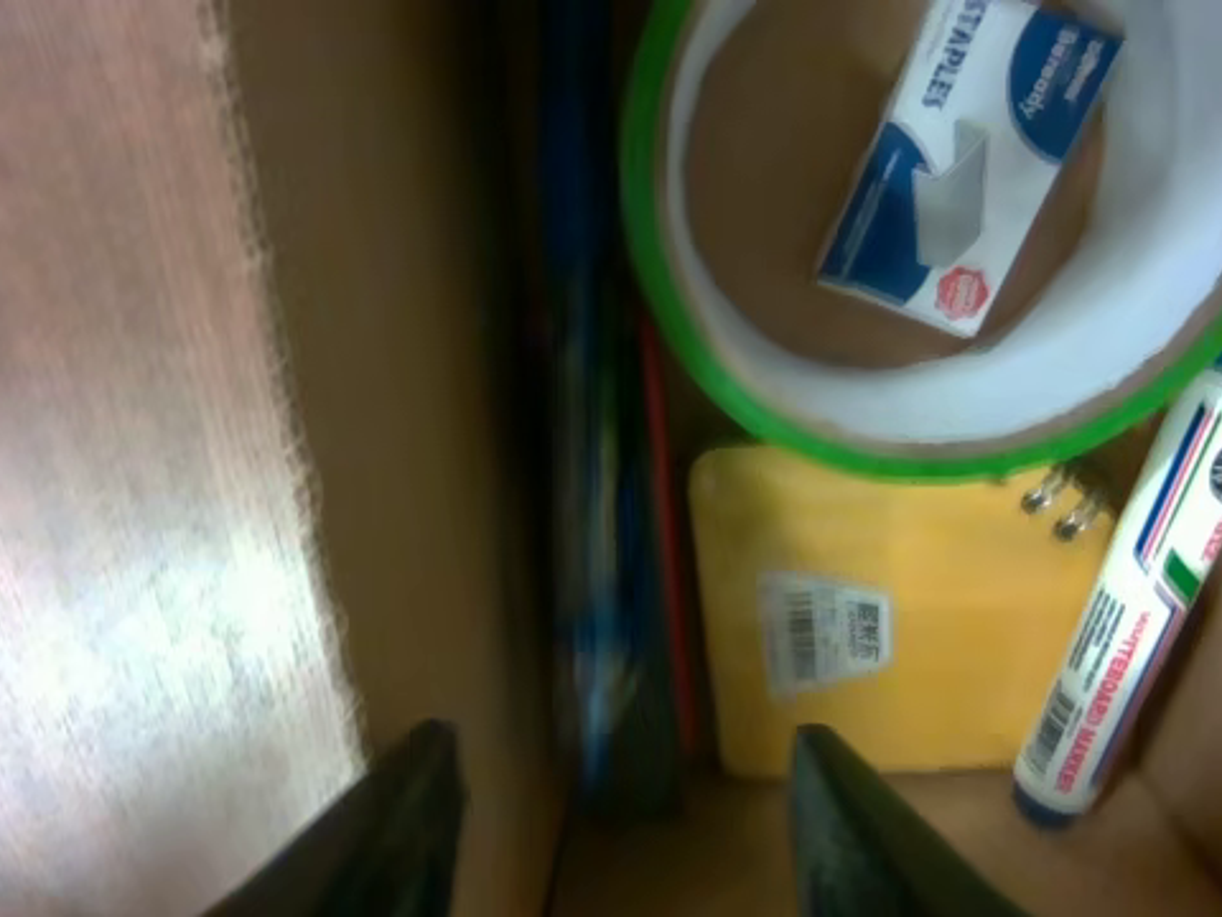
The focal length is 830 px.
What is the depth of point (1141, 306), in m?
0.120
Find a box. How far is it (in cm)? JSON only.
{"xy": [999, 90], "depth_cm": 13.3}
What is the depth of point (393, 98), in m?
0.102
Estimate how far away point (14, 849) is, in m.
0.238
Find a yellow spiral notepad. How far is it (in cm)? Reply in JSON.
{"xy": [892, 589], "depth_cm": 16.6}
